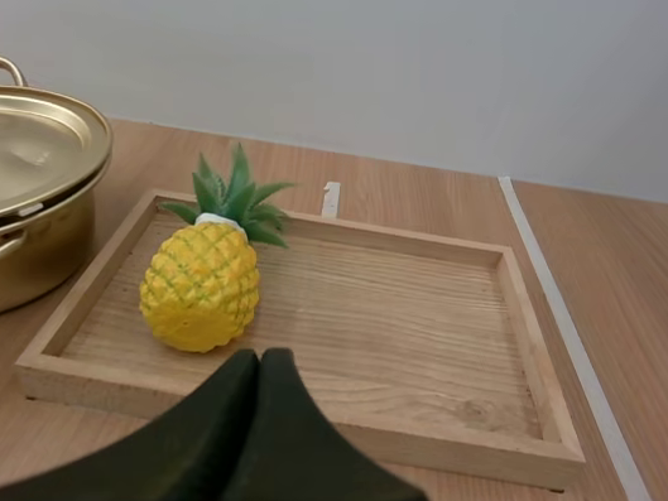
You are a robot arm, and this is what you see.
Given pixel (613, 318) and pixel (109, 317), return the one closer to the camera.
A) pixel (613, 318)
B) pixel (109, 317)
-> B
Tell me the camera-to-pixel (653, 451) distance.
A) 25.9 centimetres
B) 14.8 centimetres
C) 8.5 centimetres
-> A
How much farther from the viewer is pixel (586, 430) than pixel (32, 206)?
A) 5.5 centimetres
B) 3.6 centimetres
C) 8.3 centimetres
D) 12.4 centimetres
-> B
